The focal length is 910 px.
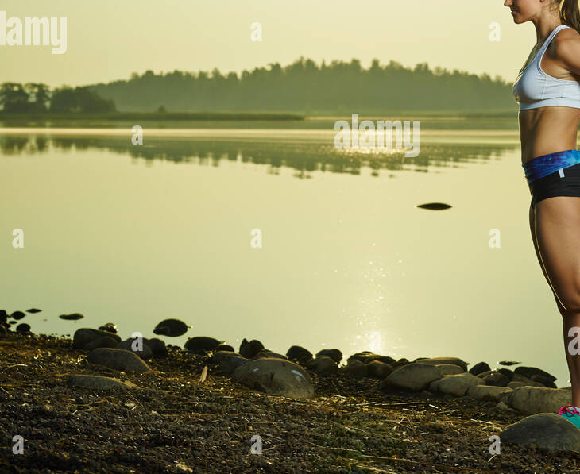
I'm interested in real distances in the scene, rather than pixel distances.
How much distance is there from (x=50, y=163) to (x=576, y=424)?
25603 millimetres

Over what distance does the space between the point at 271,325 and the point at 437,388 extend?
2.73 meters

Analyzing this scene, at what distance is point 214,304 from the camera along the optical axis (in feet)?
33.0

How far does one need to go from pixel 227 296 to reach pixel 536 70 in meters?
5.92

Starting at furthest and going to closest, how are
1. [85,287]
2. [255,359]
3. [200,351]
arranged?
[85,287] → [200,351] → [255,359]

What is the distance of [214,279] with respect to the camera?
11.4m

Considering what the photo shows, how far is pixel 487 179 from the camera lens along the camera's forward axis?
858 inches

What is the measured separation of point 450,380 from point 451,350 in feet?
5.13

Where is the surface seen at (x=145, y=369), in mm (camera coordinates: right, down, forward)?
(-1021, 942, 6733)

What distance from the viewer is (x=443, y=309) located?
9.60 metres

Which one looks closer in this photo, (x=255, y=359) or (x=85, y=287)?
(x=255, y=359)

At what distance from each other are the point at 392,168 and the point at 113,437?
2302 centimetres

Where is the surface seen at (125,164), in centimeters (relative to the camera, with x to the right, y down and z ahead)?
(-500, -223, 2845)

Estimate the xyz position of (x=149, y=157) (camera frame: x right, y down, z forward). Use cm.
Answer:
(-484, -278, 3216)

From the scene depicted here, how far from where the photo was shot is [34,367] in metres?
6.27

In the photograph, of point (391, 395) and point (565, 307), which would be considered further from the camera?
point (391, 395)

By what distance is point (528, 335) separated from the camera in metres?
8.78

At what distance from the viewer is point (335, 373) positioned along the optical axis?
24.9 ft

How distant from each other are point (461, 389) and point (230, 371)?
5.84ft

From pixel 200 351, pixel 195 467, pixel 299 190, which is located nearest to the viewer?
pixel 195 467

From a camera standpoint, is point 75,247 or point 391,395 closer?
point 391,395

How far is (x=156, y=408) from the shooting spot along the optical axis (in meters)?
5.25

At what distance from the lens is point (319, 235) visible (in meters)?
13.9
